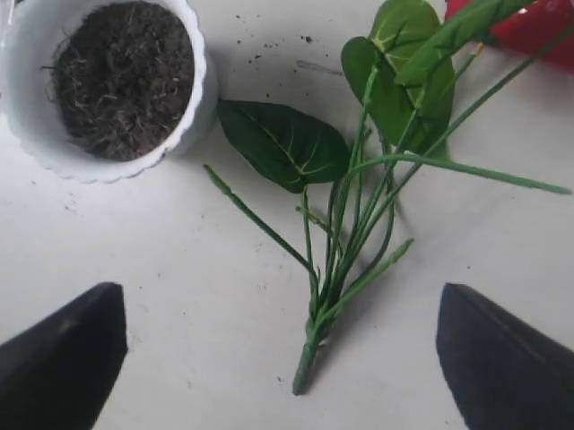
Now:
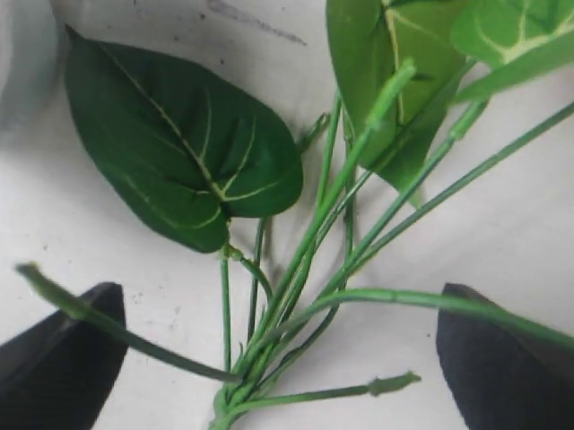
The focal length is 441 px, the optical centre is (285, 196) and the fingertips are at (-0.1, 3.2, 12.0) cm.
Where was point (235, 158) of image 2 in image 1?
[308, 152]
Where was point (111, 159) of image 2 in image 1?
[242, 146]
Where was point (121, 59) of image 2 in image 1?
[244, 107]
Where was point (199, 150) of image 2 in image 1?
[287, 148]
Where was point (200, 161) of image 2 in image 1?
[288, 154]
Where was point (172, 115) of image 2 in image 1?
[272, 131]
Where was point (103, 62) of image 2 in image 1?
[235, 109]
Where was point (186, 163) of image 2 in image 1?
[280, 154]
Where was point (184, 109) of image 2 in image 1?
[278, 129]
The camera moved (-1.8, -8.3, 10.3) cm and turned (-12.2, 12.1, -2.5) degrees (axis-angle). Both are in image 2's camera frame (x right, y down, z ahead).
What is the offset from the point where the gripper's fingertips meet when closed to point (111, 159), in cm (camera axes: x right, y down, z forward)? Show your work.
Match in image 1: (242, 146)
Lens distortion: small
Without the rotation = (242, 146) rotated by (12.2, -12.1, 2.5) degrees = (144, 38)
Shift in y = 38 − 159 = -121 px
Pixels from centre = 38 − 196 = -158 px
Depth = (focal length × move down − pixels from centre × move ahead) ÷ shift = (441 × (-8.3) − (-158) × 10.3) ÷ (-121) = (-3660.3 − (-1627.4)) ÷ (-121) = -2032.9 ÷ (-121) = 16.8 cm
Right of the camera = (x − centre x) × depth ÷ focal length = (111 − 285) × 16.8 ÷ 441 = -6.6 cm
Down from the camera = (y − centre y) × depth ÷ focal length = (159 − 196) × 16.8 ÷ 441 = -1.4 cm
From the fingertips = (right, down, depth) − fingertips = (-6.6, -1.4, 16.8) − (-0.1, 3.2, 12.0) = (-6.5, -4.6, 4.8) cm
Would closing now pinch that exact spot? no
